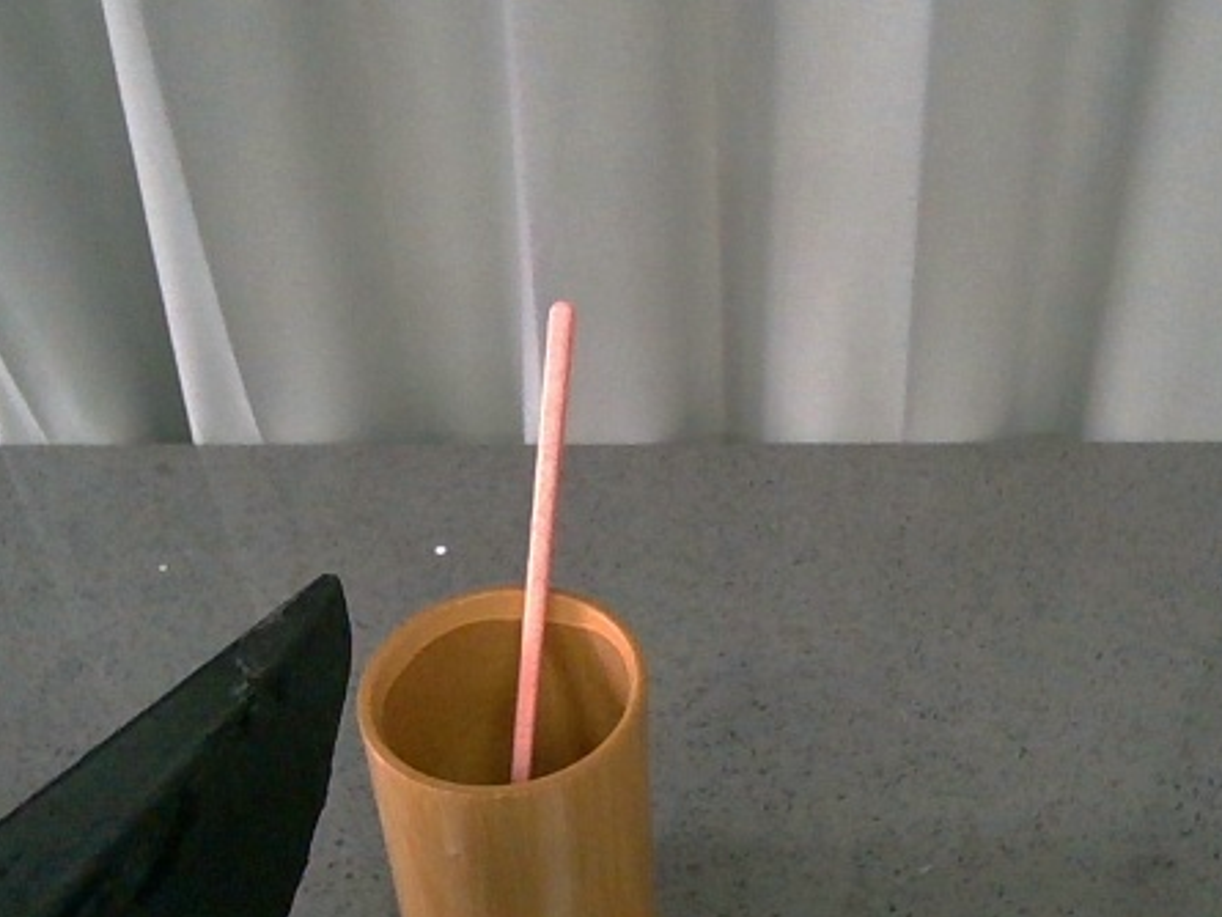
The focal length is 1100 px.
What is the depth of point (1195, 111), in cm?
54.5
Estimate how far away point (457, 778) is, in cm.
34.7
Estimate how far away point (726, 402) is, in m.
0.667
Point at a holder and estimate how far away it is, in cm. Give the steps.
Pixel: (509, 816)
Edges: (377, 803), (646, 795)
Size in the image = sqrt((646 - 377)^2 + (803 - 795)^2) = 269 px
Physical size: about 7.2 cm
Depth = focal length * physical size / size in the image = 1100 * 7.2 / 269 = 29.4 cm
